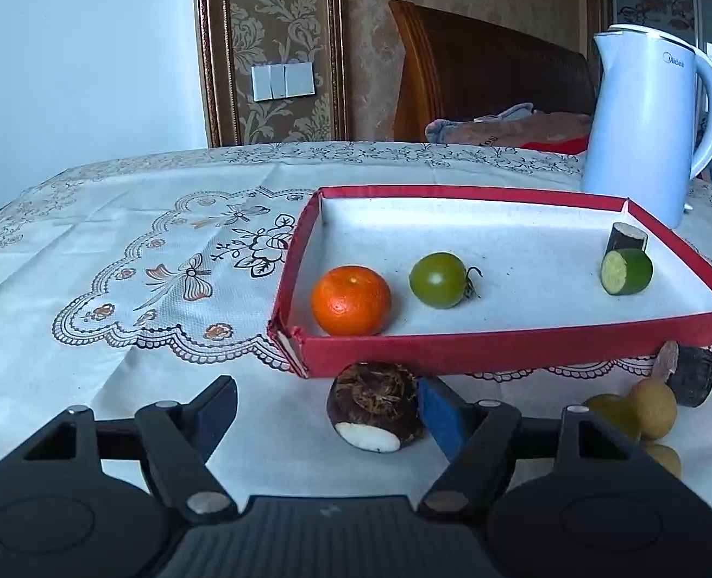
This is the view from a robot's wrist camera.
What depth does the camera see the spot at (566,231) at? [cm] Roughly 34.9 cm from the viewpoint.
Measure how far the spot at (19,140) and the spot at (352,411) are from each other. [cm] approx 104.8 cm
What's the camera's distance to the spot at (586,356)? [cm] Close to 20.2 cm.
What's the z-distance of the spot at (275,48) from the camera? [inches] It's roughly 34.7 in from the lens.
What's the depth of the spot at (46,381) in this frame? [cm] I'd estimate 18.8 cm.
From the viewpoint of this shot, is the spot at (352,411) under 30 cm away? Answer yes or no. yes
